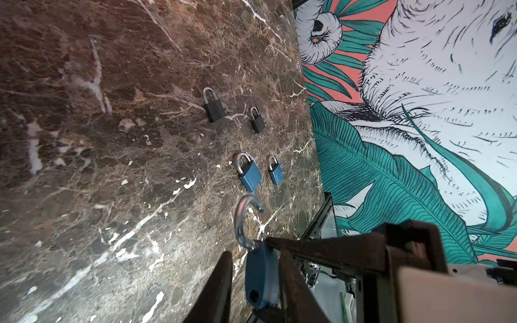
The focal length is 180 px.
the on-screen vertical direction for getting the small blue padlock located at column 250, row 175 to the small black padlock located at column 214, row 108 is up
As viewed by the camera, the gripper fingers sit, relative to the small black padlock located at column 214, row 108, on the right.
